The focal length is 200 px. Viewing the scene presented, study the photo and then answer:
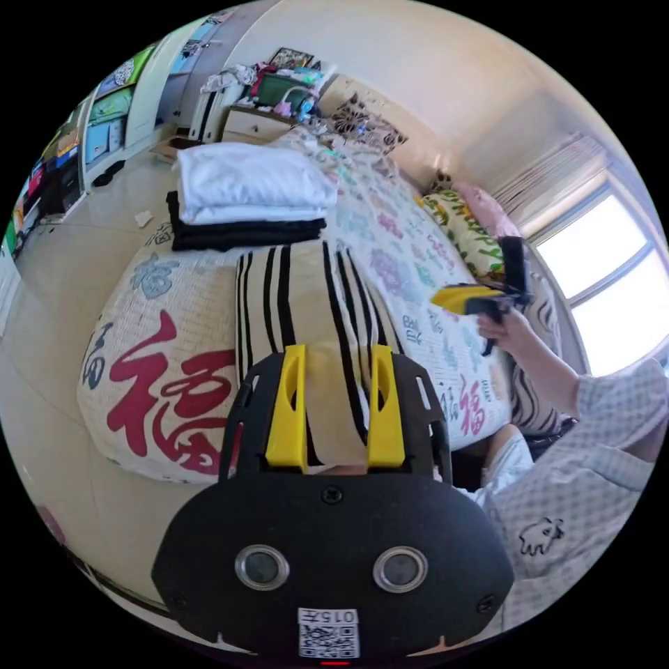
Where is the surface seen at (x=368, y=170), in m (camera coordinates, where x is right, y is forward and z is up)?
(0.184, 0.911, 1.042)

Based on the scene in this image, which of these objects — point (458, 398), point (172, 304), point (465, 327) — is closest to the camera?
point (172, 304)

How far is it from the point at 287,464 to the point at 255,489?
1.7 cm

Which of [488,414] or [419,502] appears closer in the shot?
[419,502]

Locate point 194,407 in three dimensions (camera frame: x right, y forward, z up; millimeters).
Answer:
(-146, 162, -67)

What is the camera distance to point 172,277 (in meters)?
0.196

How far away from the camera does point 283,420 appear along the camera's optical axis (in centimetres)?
7.4

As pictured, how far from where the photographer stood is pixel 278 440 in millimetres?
67

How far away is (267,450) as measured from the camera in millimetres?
63

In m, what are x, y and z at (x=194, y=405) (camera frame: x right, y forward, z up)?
(-0.147, 0.162, -0.066)

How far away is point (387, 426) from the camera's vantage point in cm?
7.2

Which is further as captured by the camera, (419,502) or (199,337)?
(199,337)

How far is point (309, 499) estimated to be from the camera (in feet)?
0.145

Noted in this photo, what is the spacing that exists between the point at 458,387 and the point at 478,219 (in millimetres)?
1418

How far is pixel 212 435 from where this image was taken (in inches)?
6.31

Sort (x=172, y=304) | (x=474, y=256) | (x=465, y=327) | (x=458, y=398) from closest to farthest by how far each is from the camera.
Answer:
(x=172, y=304) → (x=458, y=398) → (x=465, y=327) → (x=474, y=256)

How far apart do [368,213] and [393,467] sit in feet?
2.263

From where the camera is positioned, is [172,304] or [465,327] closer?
[172,304]

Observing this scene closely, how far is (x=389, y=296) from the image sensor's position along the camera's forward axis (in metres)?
0.417

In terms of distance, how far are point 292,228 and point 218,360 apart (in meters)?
0.250

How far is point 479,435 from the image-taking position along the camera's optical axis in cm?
43.8

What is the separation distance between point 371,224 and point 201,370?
579mm

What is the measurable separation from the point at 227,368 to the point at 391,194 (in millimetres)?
1130
